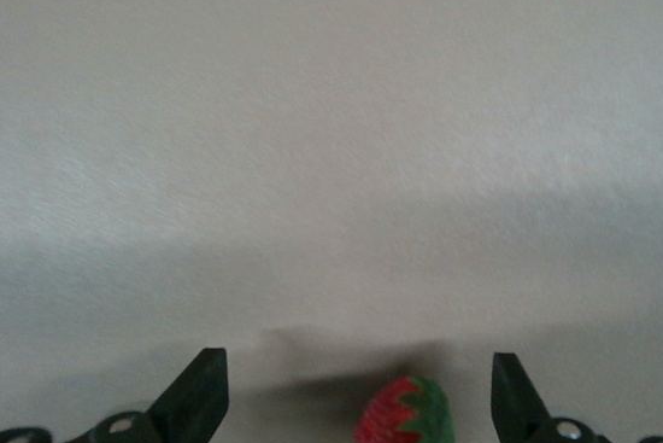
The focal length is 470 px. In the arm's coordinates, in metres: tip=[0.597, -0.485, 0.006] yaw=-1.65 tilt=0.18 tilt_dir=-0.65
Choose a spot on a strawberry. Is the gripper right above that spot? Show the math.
Strawberry: pixel (405, 426)
Going straight down, the gripper lands at: (359, 371)
Gap right in the image: about 0.014 m
Gap up in the image: about -0.012 m
Image right, in the arm's axes = (cos(yaw), sin(yaw)) = (cos(-1.65), sin(-1.65)) = (-0.079, -0.997)
Image up, in the arm's axes = (-sin(yaw), cos(yaw)) = (0.997, -0.079)
Move = gap right * image right + gap up * image up = 0.014 * (-0.079, -0.997) + (-0.012) * (0.997, -0.079) = (-0.013, -0.013) m
Target = tip + move = (0.597, -0.485) + (-0.013, -0.013) = (0.584, -0.498) m
Distance to move = sqrt((-0.013)^2 + (-0.013)^2) = 0.018 m
Lined up (within 0.02 m)? 0.018 < 0.02, so yes
